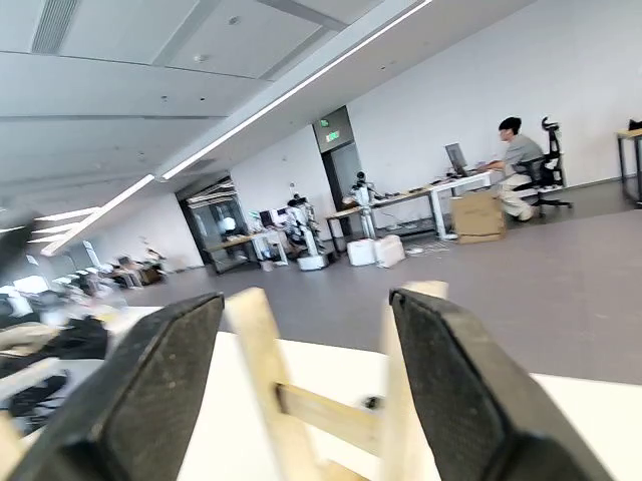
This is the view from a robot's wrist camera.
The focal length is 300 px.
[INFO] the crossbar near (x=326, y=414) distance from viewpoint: 0.199m.
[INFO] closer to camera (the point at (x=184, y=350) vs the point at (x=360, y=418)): The point at (x=184, y=350).
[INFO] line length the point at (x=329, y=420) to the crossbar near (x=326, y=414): 0.004m.
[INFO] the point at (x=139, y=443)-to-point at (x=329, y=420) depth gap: 0.144m.
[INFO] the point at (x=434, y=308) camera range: 0.075m.
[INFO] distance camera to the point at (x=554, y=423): 0.051m.
